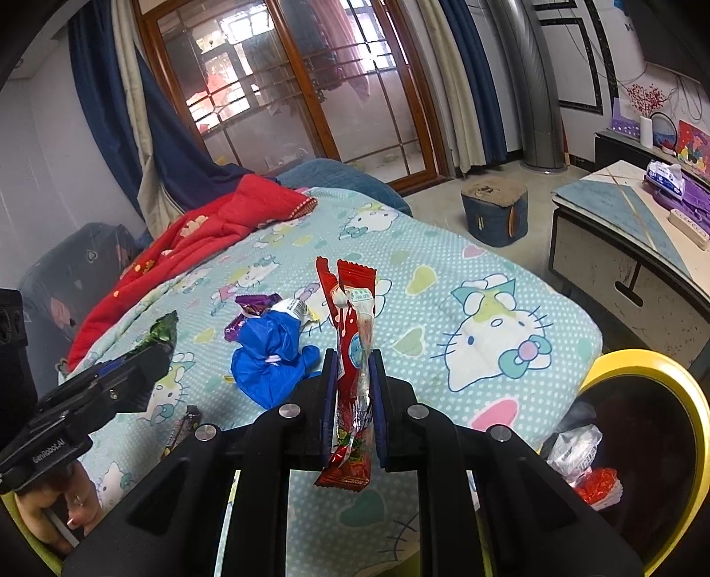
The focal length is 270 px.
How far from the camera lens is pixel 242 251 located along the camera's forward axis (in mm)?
506

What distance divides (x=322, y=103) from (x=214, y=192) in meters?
0.942

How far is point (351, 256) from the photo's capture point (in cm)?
35.5

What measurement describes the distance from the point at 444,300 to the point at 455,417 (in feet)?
0.374

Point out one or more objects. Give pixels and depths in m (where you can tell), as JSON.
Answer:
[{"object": "blue bag", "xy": [271, 355], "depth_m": 0.201}, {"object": "dark bar wrapper", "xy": [182, 428], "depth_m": 0.200}, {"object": "red wrapper", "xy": [353, 320], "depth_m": 0.119}, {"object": "yellow-rimmed bin", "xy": [692, 400]}, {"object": "round stool", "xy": [495, 213], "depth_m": 1.038}]

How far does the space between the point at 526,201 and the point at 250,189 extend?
1173 millimetres

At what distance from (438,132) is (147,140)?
190.7cm

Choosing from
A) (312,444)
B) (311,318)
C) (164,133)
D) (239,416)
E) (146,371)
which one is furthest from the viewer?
(164,133)

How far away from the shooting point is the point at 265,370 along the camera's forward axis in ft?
0.653

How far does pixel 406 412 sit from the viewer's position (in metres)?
0.077

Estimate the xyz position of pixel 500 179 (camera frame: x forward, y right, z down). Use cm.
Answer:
(115.4, 74.9, -56.5)

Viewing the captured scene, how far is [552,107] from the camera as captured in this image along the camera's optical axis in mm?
1256

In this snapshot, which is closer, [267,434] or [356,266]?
[267,434]

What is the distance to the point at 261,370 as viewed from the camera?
19.8 centimetres

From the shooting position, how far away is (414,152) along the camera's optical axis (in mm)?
1903

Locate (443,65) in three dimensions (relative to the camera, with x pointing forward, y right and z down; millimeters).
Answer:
(1283, 614, -1515)

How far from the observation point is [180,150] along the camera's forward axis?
114.0cm

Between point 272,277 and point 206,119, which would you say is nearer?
point 272,277
